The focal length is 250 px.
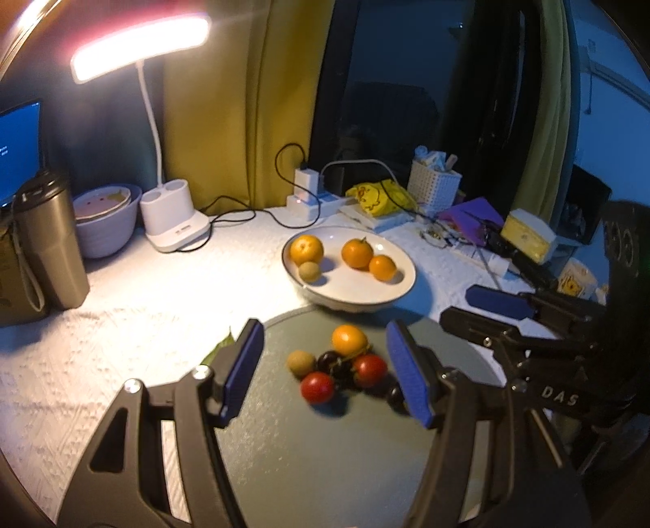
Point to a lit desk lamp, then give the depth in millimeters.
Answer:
[175,228], 353 millimeters

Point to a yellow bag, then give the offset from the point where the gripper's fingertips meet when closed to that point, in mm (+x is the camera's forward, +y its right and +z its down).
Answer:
[378, 199], offset (323, 105, -153)

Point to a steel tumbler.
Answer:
(49, 244)

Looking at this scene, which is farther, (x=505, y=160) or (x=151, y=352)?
(x=505, y=160)

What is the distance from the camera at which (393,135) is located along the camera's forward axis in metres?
0.649

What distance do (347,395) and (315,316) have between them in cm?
9.8

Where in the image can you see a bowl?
(106, 219)

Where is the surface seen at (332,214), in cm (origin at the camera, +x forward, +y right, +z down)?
(49.0, 1.9, -9.5)

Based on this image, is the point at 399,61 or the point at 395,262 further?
the point at 399,61

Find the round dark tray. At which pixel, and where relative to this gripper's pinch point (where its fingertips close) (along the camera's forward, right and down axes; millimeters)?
(325, 447), offset (25, 2, 110)

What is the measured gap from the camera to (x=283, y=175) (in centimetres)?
45.3

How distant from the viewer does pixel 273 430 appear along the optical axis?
0.162 metres

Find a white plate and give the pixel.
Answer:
(402,284)

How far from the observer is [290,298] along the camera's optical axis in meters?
0.292

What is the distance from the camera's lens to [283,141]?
40.8 cm

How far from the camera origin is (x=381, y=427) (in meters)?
0.173

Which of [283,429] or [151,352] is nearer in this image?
[283,429]

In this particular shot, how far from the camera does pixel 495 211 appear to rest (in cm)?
52.5

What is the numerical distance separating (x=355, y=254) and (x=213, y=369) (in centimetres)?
27.0

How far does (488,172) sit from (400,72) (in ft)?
2.148

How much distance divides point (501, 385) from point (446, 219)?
1.226ft

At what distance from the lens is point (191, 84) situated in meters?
0.263

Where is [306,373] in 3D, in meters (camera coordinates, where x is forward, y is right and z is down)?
(0.198, -0.014, 0.095)
